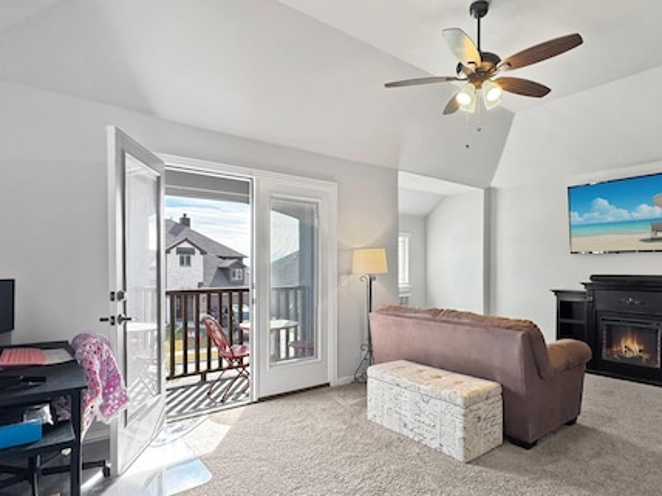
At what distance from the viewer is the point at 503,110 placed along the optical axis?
483cm

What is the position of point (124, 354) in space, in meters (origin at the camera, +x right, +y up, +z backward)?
(-1.26, -0.67, -2.64)

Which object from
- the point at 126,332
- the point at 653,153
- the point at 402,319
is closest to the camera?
the point at 126,332

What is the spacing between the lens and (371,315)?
3.96 m

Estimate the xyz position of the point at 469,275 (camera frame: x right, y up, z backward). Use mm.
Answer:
(2225, -460, -6362)

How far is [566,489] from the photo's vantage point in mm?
2160

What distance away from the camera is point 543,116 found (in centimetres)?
471

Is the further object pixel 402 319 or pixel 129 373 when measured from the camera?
pixel 402 319

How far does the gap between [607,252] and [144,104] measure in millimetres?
5110

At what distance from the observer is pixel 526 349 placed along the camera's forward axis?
264cm

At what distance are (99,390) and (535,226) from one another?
212 inches

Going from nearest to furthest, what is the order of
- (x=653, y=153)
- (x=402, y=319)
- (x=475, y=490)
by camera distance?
(x=475, y=490), (x=402, y=319), (x=653, y=153)

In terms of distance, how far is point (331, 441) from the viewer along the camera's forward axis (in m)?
2.96

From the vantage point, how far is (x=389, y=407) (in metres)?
3.12

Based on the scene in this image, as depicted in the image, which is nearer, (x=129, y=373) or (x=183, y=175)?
(x=129, y=373)

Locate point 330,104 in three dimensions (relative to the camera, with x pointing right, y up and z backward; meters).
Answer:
(0.02, 1.29, -3.86)

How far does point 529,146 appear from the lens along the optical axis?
202 inches

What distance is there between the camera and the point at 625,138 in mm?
4379

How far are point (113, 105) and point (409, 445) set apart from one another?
3305 mm

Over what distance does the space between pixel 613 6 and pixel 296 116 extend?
254 centimetres

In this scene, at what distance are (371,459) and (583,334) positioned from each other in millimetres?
3595

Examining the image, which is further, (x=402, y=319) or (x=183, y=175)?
(x=183, y=175)

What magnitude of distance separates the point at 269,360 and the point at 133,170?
2103 millimetres
